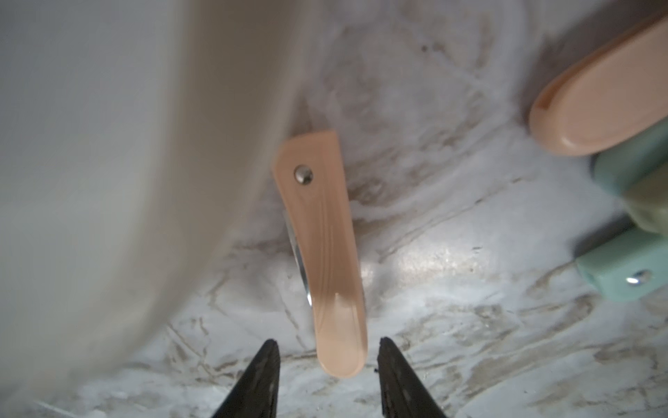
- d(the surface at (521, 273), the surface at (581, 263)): 17 mm
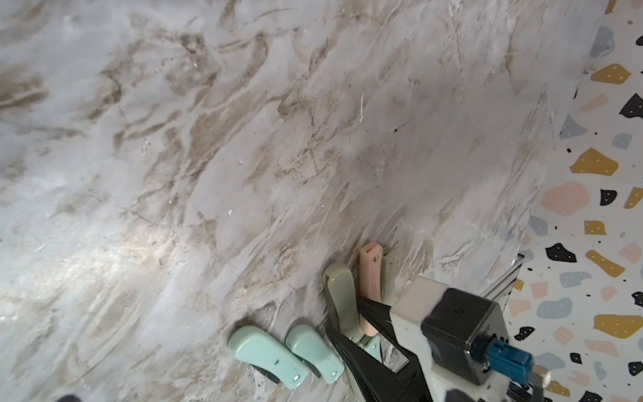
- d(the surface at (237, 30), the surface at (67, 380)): 170 mm
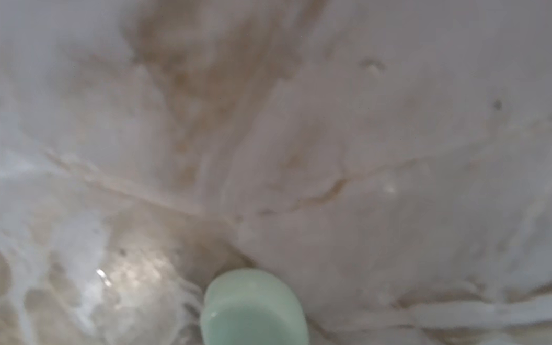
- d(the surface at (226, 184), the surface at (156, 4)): 30 mm
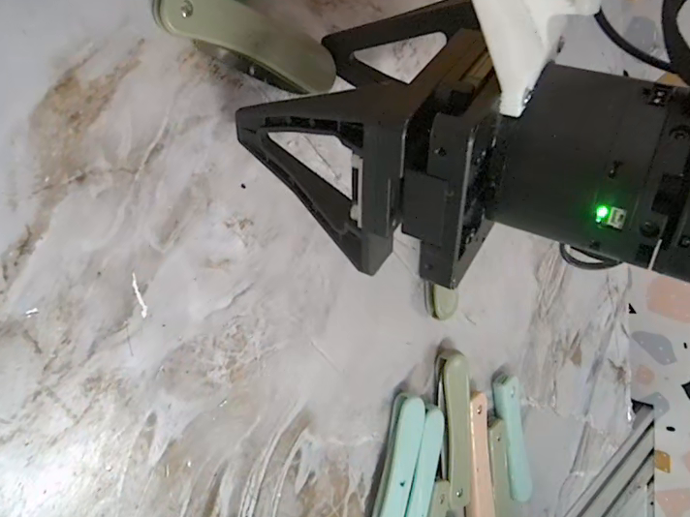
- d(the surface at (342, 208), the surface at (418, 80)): 57 mm
